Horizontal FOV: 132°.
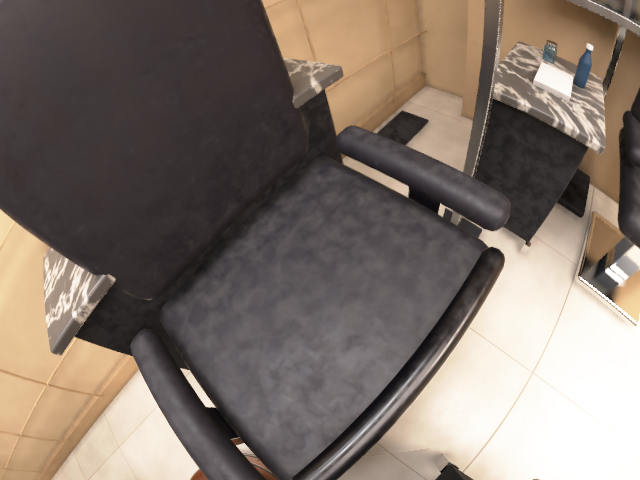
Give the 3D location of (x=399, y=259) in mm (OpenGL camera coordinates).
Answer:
(182, -45, -618)

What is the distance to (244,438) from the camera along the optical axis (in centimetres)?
49.3

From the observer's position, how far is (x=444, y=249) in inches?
23.71

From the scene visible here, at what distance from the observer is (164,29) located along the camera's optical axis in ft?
1.053

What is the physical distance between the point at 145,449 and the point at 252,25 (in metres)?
1.832

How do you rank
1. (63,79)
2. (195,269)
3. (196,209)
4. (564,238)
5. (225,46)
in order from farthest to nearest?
(564,238) → (195,269) → (196,209) → (225,46) → (63,79)

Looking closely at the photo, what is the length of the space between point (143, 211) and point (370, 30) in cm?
148.8

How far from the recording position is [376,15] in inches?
46.70

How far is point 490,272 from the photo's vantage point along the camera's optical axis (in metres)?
0.528

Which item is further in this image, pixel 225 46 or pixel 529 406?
pixel 529 406

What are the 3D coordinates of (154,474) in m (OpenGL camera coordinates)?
(-0.867, -1.229, -0.895)

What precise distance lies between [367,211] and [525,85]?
70.3cm

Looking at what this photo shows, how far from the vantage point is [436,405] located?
0.881m

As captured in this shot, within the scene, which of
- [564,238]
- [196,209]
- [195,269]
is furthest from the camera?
[564,238]

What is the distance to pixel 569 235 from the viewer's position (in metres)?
1.043

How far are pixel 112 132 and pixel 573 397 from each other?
5.614 ft

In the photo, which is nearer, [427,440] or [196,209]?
[196,209]

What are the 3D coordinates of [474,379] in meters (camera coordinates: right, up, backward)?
(0.615, -0.555, -0.889)

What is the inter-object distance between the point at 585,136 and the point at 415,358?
2.538 ft

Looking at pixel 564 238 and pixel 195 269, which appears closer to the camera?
pixel 195 269

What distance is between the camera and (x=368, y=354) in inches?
20.81

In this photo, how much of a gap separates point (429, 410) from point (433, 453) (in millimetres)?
186

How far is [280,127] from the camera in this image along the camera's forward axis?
2.096 feet
